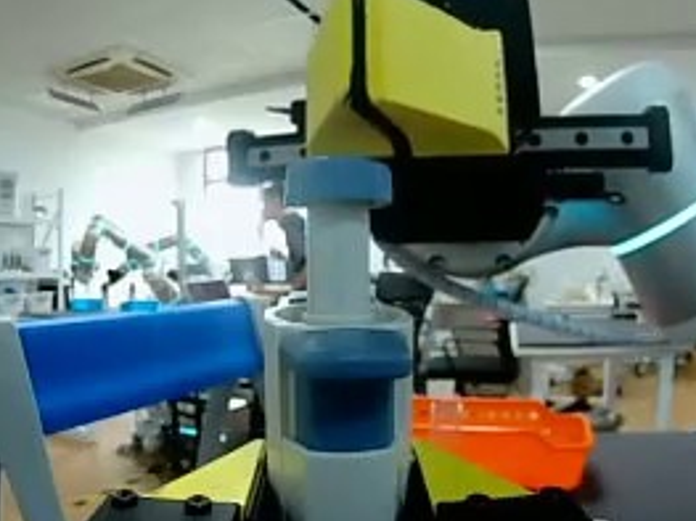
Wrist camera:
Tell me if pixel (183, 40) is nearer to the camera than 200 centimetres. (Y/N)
N
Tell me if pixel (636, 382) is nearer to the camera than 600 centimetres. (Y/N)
Y
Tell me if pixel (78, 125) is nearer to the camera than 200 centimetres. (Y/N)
N
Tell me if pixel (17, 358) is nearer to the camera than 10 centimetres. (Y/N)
N
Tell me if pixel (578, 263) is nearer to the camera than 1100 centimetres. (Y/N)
Y
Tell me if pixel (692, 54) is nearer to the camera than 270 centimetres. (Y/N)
N
